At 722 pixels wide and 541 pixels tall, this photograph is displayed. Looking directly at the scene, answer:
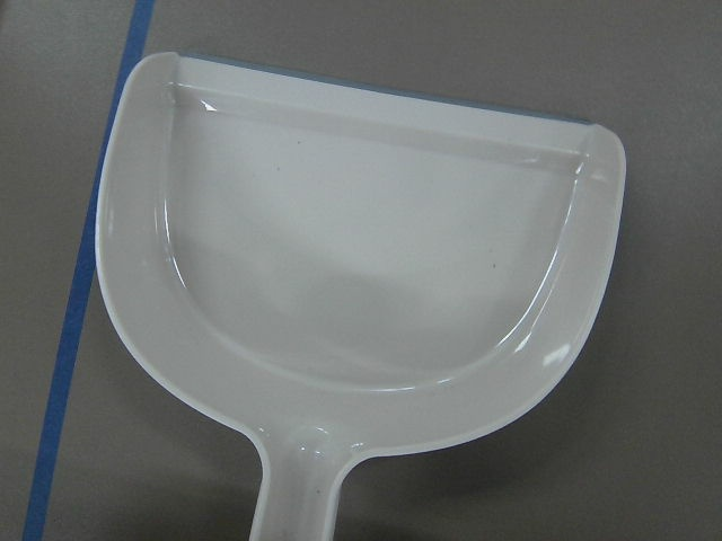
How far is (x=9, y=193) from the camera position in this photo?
0.277 metres

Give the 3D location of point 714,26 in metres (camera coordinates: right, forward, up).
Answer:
(0.184, 0.271, 0.129)

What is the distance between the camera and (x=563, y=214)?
268 millimetres

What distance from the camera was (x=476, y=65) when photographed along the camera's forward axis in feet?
0.893

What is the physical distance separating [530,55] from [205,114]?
0.562 feet

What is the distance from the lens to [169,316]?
0.859 ft

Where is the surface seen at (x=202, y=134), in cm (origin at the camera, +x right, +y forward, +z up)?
(-8.3, 27.2, 7.2)

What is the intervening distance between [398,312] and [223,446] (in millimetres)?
114

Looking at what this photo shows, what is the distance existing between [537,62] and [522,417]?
0.183 m

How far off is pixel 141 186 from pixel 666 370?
283 mm

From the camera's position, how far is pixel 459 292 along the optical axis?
26.5 cm

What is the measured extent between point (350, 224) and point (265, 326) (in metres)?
0.067

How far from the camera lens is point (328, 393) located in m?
0.262

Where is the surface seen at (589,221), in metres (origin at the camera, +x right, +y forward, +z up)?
(0.115, 0.264, 0.026)

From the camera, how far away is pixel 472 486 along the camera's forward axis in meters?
0.266

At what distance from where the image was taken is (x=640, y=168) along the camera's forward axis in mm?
268

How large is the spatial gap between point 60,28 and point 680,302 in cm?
35.6

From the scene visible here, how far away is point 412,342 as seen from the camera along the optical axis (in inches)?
10.47
